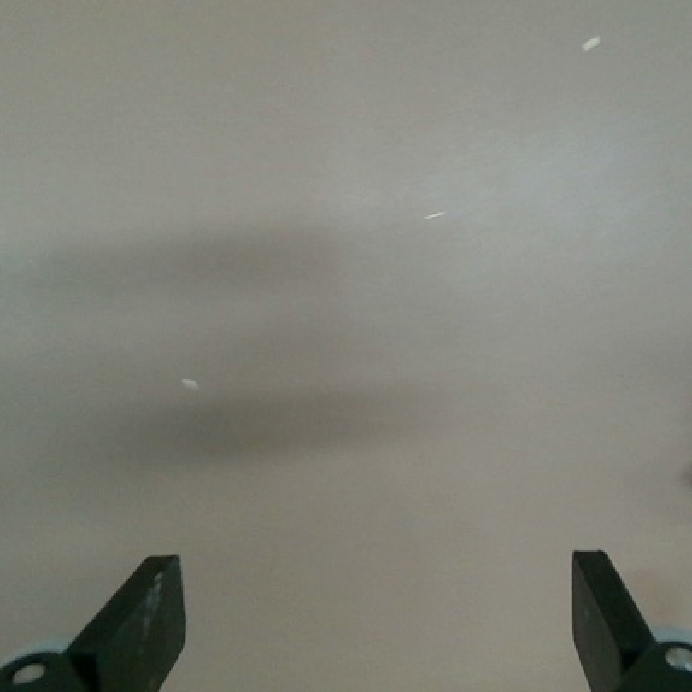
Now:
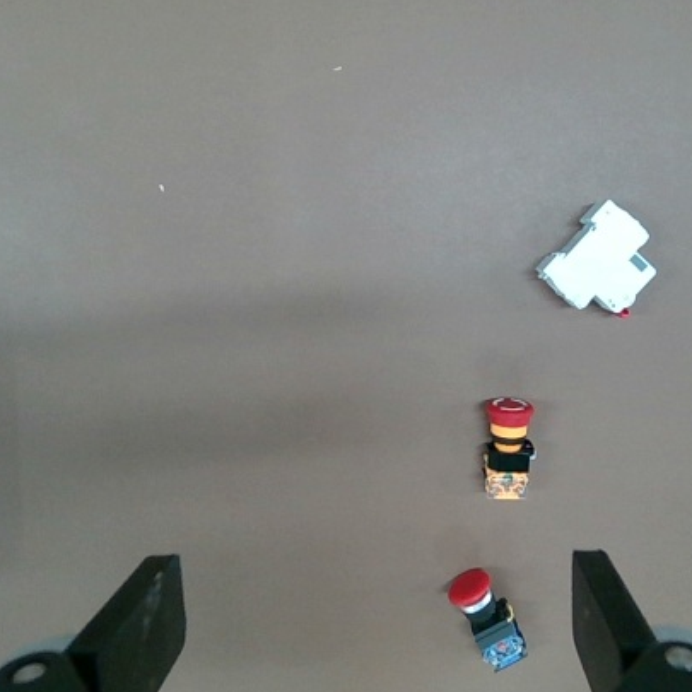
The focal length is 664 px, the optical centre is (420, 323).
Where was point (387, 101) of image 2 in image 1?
[497, 260]
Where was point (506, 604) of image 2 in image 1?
out of view
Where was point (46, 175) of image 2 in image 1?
[21, 377]
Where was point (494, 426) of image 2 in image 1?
hidden
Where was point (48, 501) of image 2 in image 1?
out of view
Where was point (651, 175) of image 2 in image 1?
out of view
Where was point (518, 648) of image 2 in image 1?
out of view
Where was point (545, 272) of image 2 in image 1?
out of view
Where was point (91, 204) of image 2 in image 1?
[86, 414]
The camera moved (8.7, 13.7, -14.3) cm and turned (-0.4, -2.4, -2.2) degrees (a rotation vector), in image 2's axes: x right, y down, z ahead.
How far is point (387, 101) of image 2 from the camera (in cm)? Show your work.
Same point in image 1: (497, 260)
Lens distortion: small
Without the rotation = (497, 260) rotated by (0.4, 2.4, 2.2) degrees = (528, 258)
Parallax in y = 258 - 101 = 157 px
Pixels from centre = 258 - 323 = -65 px
Depth = (focal length * move down - pixels from centre * move ahead) / parallax = (664 * 13.7 - (-65) * (-14.3)) / 157 = (9096.8 - 929.5) / 157 = 8167.3 / 157 = 52.0 cm
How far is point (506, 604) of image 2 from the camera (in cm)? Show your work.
Same point in image 1: out of view, so can't triangulate
Depth by eye ~ 55.9 cm
